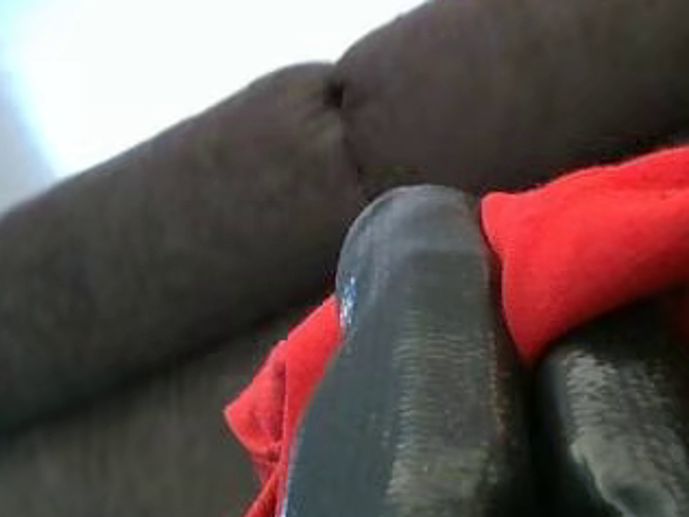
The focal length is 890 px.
> Is the surface at (112, 511) less than 37 centimetres out from the lens? Answer in JSON.
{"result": false}
> Please determine how far apart the surface at (112, 393) and the surface at (282, 153) are. Report lengths in cm. Answer in JSON.
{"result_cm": 30.3}
> Q: distance between the surface at (62, 345) and the surface at (238, 184) (cm)? Answer in JSON.
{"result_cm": 24.0}
